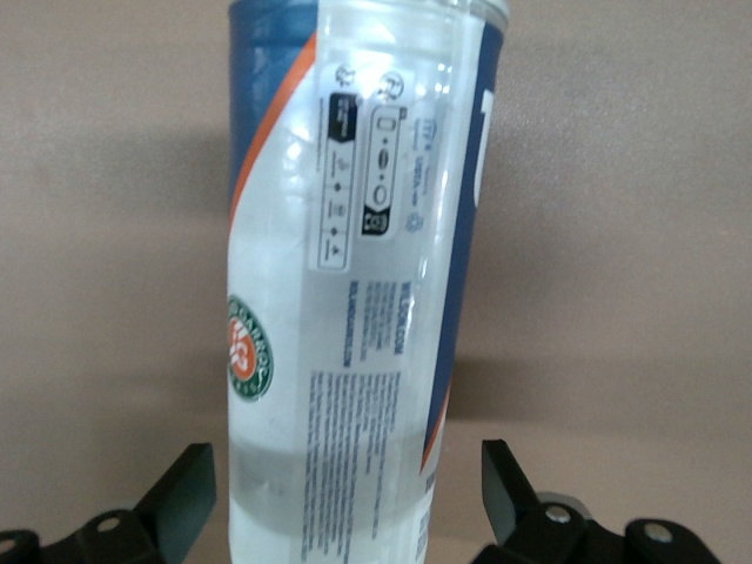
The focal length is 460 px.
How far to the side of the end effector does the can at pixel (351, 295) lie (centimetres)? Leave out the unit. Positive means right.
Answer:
+0.4
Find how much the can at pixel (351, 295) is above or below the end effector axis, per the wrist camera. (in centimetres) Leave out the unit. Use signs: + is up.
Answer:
+6.3
